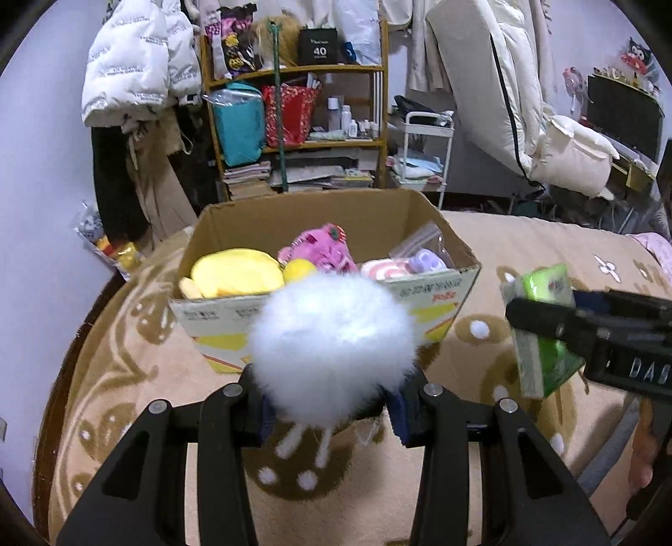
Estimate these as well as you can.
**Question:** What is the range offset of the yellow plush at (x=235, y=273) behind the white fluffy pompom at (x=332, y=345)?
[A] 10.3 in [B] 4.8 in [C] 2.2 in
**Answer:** B

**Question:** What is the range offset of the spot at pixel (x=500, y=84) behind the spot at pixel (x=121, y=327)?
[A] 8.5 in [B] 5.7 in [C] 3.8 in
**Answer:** A

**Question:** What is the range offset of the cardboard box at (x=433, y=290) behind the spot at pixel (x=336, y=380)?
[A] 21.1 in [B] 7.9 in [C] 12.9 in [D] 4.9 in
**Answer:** D

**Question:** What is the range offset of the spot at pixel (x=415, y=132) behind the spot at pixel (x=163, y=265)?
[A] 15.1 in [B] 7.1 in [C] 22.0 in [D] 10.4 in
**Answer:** A

